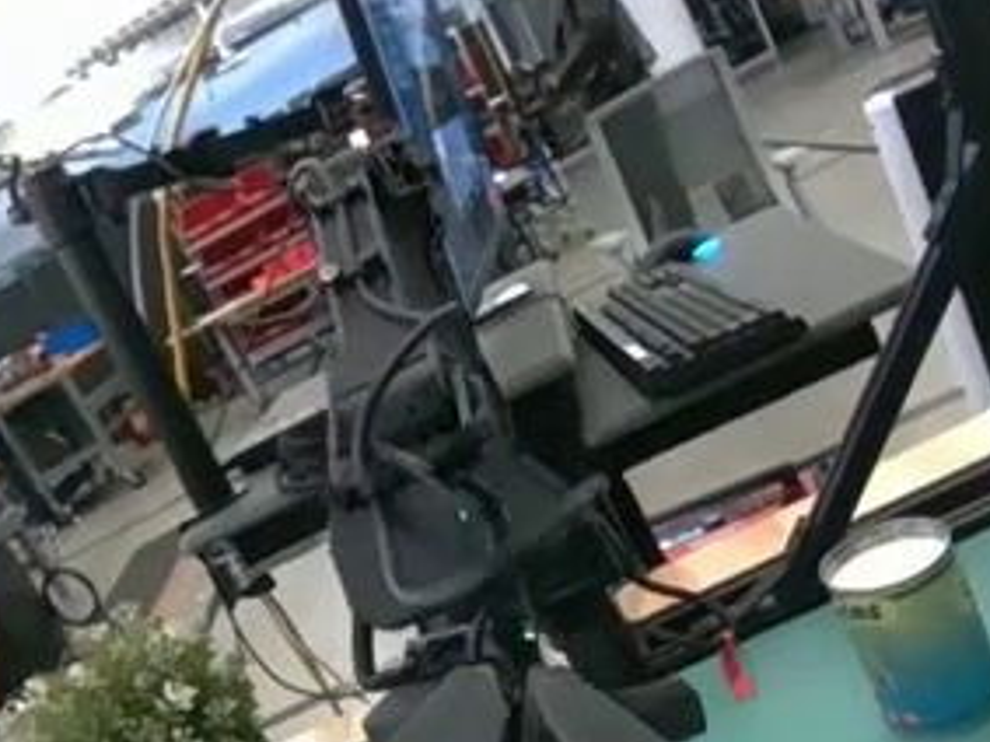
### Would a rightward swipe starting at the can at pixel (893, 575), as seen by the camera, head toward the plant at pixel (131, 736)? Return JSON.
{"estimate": "no"}

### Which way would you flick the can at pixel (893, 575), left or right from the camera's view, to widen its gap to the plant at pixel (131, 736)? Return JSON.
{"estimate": "right"}

